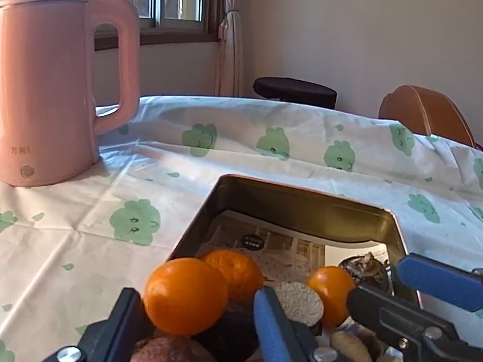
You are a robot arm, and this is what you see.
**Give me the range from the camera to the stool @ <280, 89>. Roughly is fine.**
Approximately 1.87 m.

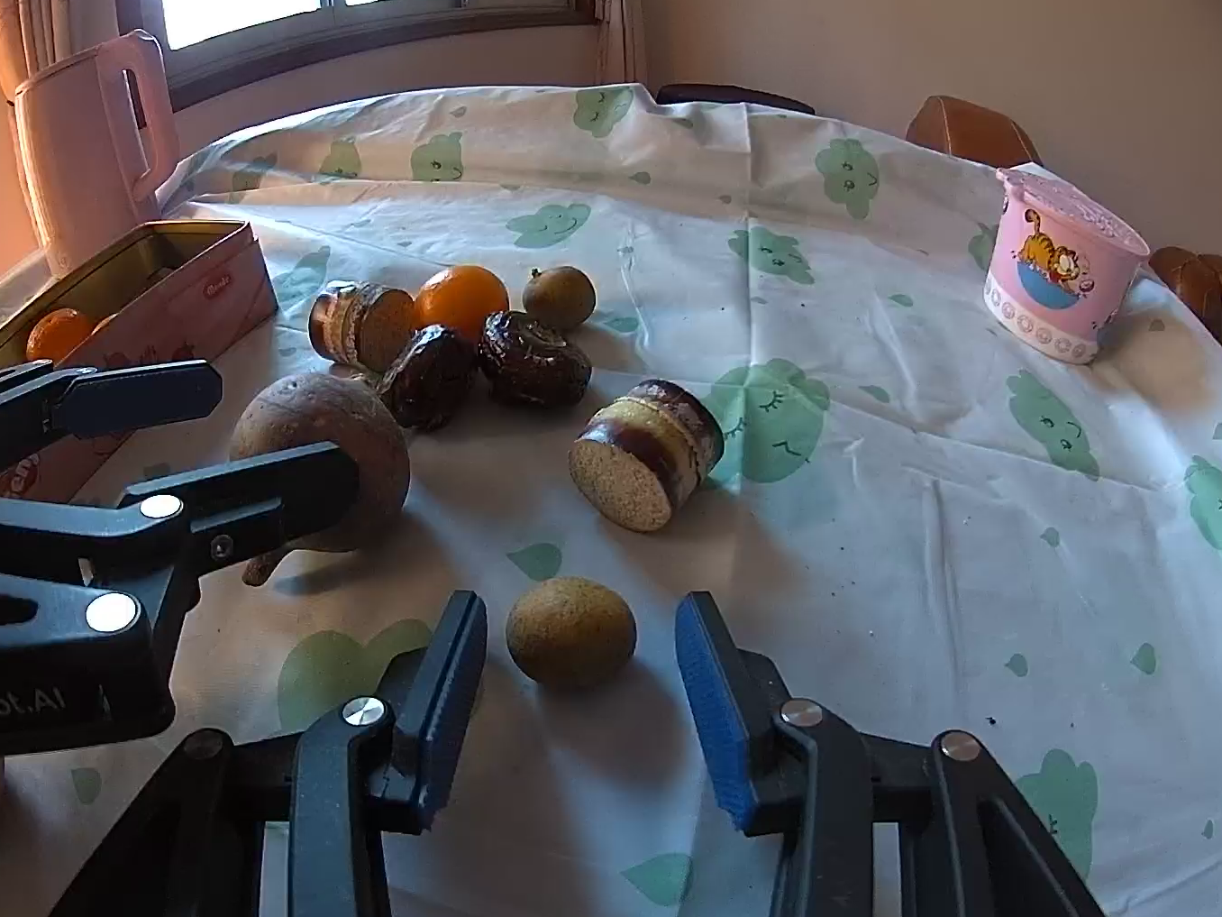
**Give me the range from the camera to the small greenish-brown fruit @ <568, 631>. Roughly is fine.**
Approximately 0.11 m.

